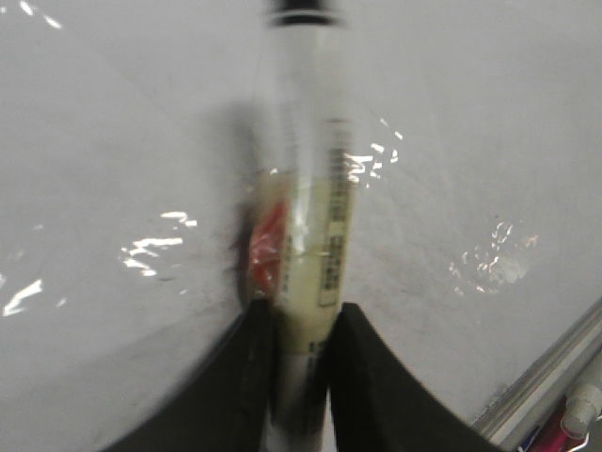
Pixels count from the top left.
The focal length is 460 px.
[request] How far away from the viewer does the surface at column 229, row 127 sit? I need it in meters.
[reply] 0.118 m
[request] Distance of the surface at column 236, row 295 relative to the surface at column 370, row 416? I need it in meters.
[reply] 0.054 m
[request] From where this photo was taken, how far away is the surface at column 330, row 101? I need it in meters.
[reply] 0.137 m
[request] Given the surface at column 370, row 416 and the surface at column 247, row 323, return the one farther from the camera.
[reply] the surface at column 247, row 323
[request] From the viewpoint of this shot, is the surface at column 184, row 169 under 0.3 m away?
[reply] yes
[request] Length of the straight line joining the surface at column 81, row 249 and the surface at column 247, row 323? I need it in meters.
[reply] 0.038 m
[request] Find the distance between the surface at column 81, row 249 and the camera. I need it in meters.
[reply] 0.097 m
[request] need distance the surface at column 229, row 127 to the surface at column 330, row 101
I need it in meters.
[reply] 0.035 m
